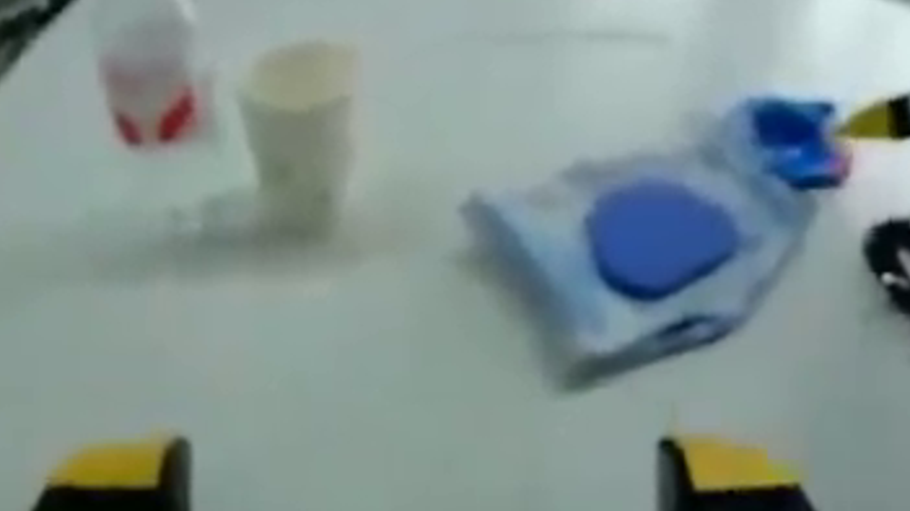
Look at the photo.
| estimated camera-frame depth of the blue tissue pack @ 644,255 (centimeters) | 27.2 |
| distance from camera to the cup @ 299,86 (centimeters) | 26.6 |
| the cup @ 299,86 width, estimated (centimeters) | 5.1 |
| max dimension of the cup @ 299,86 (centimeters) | 9.9 |
